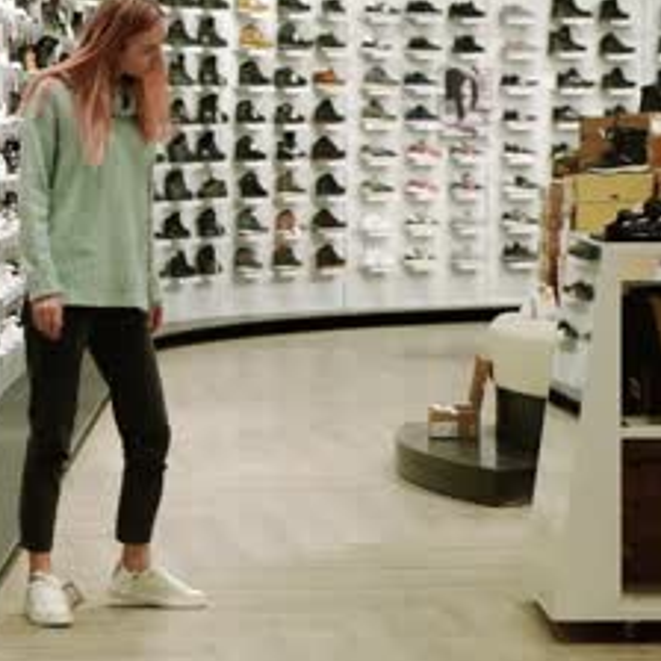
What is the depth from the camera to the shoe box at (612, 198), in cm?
632.8
